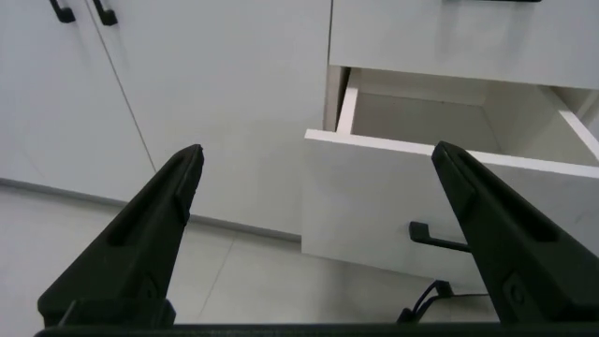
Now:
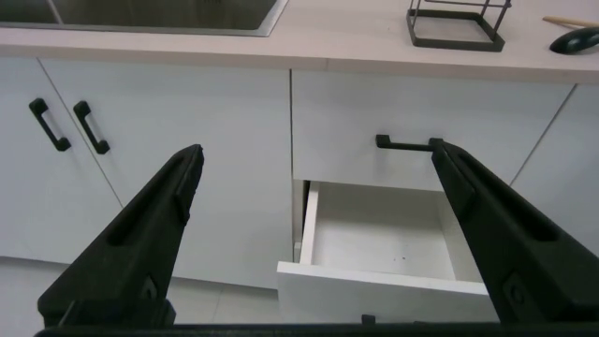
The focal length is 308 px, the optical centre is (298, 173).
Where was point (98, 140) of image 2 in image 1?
[105, 9]
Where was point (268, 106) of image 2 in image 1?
out of view
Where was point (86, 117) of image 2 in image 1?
out of view
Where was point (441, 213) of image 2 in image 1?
[506, 142]
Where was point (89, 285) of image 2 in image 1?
on the gripper
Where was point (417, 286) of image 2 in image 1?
[502, 161]
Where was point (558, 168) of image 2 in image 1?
out of view
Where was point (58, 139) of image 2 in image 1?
[61, 7]
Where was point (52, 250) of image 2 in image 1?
[60, 173]
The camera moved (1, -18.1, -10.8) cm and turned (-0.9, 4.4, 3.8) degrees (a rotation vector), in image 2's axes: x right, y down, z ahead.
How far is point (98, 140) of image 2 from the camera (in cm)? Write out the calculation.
In image 1: (105, 9)
Lens distortion: small
Corrected for the turn = (105, 9) rotated by (0.9, -4.4, -3.8) degrees = (57, 8)
Shift in y = 8 − 140 = -132 px
Pixels from centre = 8 − 173 = -165 px
Depth = (focal length × move down − pixels from centre × move ahead) / shift = (308 × (-18.1) − (-165) × (-10.8)) / (-132) = (-5574.8 − 1782) / (-132) = -7356.8 / (-132) = 55.7 cm
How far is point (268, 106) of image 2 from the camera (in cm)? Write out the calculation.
In image 1: out of view, so can't triangulate
Depth by eye ≈ 45.7 cm
